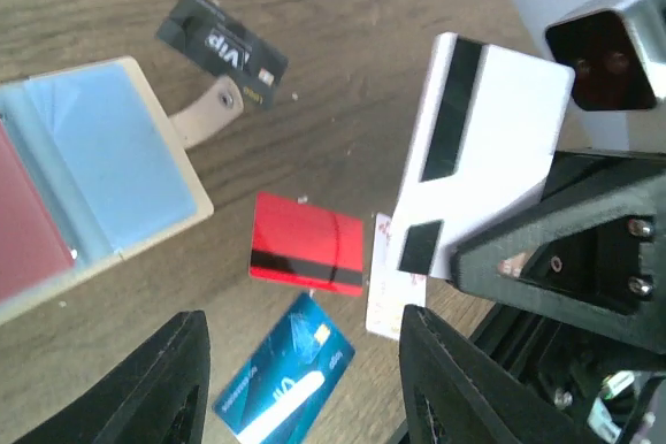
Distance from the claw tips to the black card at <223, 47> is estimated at 25.0 centimetres.
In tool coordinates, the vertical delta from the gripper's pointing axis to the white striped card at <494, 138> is 2.0 centimetres up.
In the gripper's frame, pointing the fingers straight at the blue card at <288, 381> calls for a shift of 0.9 centimetres to the left and 14.3 centimetres down.
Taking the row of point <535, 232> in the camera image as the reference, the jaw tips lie below it.
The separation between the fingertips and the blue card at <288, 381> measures 18.0 centimetres.
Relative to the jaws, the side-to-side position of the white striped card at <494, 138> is 6.2 centimetres to the right.
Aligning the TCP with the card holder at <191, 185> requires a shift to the left.
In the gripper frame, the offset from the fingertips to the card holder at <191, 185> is 6.5 centimetres to the left, 4.6 centimetres down and 16.2 centimetres forward.
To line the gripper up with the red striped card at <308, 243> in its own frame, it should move 0.3 centimetres to the right and 9.4 centimetres down.
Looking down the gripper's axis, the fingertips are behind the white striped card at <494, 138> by 6.6 centimetres.
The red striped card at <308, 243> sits 19.9 centimetres from the gripper's fingertips.
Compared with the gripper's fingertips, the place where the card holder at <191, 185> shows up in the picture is higher.
